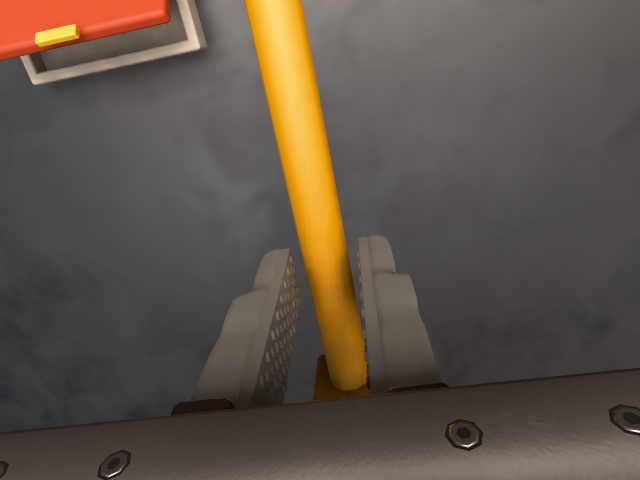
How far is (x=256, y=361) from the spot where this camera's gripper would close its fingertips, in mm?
62

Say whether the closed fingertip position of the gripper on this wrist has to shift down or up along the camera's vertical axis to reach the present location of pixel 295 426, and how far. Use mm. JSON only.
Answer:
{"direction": "down", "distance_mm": 18}

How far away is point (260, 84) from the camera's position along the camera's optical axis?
28.6 centimetres

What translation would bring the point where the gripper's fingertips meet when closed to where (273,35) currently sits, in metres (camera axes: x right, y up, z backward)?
(-0.016, 0.065, 0.041)

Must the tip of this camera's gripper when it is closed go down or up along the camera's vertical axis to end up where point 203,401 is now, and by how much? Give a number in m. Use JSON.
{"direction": "down", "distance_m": 0.023}

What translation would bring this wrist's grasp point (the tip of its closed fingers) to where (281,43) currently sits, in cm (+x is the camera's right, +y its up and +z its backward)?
(-1.4, 6.3, 4.0)

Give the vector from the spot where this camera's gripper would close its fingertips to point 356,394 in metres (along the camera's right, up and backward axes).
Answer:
(0.010, -0.048, -0.001)

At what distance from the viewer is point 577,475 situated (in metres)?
0.05

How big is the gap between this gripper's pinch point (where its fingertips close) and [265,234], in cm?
19.1

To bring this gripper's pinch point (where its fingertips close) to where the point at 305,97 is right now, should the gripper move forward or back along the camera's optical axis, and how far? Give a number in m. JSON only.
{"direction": "back", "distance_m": 0.034}

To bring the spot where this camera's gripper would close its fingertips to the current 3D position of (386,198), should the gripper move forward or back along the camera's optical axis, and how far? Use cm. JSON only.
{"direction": "forward", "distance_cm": 16.6}

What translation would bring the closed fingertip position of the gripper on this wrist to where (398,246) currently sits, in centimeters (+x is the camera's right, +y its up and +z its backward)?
(6.1, 0.4, -18.4)

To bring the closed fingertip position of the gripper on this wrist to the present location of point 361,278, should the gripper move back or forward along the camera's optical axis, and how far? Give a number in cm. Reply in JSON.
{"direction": "back", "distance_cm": 3.2}

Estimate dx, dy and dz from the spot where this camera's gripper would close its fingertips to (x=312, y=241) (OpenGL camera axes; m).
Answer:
(-0.006, 0.009, 0.019)

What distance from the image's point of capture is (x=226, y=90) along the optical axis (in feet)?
0.95

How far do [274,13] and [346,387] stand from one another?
0.13 m

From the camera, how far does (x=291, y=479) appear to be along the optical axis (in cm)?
5.3

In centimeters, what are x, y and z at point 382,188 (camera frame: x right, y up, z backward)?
(4.8, 4.0, -31.5)
